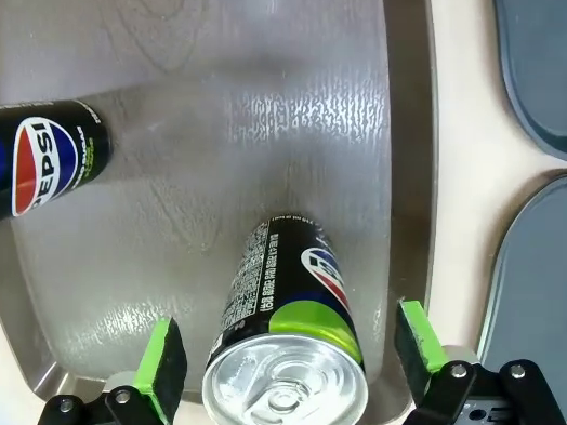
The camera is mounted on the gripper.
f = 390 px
i need the depth for the surface at 53,16
Roughly is fine.

Roughly 18 cm from the viewpoint.

Next, the distance between the surface at 9,171 and the surface at 490,108. Roughly is fine.

24 cm

Is the surface at 558,128 further back in the scene than the surface at 423,27?

Yep

What depth would a depth sensor at the camera report for the surface at 490,108? Roughly is fine.

Around 20 cm.

I wonder if the surface at 9,171 is further away from the camera than the surface at 536,360.

Nope

